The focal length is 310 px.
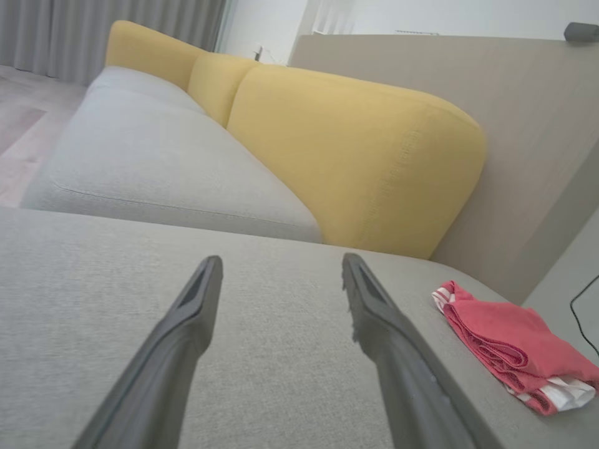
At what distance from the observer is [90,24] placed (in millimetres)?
2610

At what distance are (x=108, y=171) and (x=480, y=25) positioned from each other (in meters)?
1.320

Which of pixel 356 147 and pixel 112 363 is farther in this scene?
pixel 356 147

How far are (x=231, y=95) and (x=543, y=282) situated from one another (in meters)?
1.458

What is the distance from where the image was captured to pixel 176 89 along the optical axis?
196.8 cm

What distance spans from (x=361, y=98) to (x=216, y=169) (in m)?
0.396

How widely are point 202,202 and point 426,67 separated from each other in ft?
2.797

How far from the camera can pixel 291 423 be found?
18.3 centimetres

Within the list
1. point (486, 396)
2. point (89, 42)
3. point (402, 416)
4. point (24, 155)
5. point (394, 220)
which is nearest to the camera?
point (402, 416)

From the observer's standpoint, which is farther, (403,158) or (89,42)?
(89,42)

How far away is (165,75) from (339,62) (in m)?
1.598

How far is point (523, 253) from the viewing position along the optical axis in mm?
709

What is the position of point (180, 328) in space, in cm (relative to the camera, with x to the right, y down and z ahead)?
(-2.9, 2.5, 7.1)

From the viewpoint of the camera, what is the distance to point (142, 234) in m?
0.322

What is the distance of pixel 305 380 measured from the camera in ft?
0.713

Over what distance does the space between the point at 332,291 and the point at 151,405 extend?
1.001 feet

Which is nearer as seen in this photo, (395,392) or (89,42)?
(395,392)

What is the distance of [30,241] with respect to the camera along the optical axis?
0.242m

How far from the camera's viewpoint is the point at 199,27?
301.6 centimetres

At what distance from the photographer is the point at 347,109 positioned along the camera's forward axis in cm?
78.4

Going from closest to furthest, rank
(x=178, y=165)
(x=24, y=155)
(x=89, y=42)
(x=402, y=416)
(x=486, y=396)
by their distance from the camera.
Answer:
(x=402, y=416)
(x=486, y=396)
(x=178, y=165)
(x=24, y=155)
(x=89, y=42)

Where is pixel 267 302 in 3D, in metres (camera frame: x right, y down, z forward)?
(-0.030, 0.073, 0.282)

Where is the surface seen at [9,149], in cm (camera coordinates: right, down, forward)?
(-117.4, -30.8, 113.5)
